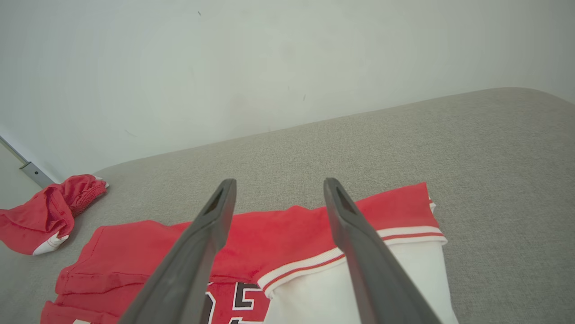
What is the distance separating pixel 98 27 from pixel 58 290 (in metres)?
0.568

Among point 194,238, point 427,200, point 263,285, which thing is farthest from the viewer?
point 427,200

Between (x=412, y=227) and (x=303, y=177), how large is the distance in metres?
0.141

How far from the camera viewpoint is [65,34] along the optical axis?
1.714 ft

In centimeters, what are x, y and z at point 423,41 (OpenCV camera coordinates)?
(28.5, -24.7, 44.8)

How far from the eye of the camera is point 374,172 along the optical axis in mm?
265

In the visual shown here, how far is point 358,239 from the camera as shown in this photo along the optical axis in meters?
0.074

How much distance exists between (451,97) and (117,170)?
0.705 metres

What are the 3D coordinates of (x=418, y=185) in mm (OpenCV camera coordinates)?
(125, 24, 207)

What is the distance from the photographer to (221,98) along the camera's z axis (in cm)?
57.8

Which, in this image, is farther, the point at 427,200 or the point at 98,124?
the point at 98,124

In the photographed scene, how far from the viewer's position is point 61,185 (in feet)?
1.260

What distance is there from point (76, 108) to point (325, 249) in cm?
84.8

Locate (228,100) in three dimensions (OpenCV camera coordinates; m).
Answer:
(-0.152, -0.158, 0.581)

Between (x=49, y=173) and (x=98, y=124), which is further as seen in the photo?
(x=49, y=173)

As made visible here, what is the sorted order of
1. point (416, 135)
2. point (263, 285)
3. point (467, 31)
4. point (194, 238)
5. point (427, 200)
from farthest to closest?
point (467, 31) → point (416, 135) → point (427, 200) → point (263, 285) → point (194, 238)

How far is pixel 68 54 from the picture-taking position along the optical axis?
21.75 inches

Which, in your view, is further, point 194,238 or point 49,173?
point 49,173

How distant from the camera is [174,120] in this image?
24.98 inches

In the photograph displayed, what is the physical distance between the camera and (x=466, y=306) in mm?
151

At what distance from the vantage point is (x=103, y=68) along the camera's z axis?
56.3 centimetres

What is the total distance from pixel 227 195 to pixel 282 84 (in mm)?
489

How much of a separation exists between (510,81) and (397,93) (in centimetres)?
24.6
